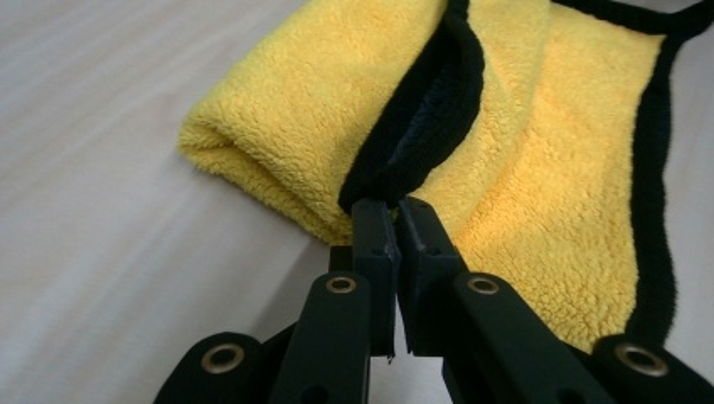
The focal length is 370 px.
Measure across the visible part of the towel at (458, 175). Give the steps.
Real size ≈ 17.4 cm
Endpoints: (223, 175), (660, 175)
Apparent size = 660 - 223 = 437 px
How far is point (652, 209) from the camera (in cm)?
13.7
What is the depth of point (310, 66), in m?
0.127
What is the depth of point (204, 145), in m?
0.126
